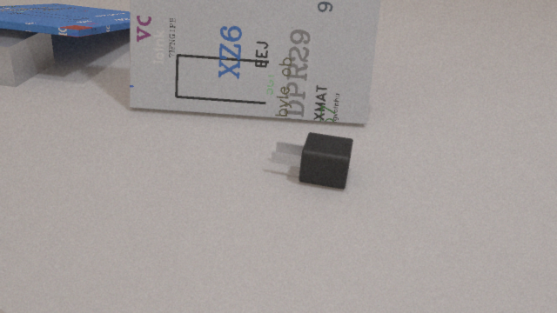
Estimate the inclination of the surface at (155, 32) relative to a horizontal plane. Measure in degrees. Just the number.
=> 75
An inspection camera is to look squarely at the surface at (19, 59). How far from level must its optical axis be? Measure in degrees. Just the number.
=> 0
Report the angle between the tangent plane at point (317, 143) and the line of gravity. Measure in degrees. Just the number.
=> 90
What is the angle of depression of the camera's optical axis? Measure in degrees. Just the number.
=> 29
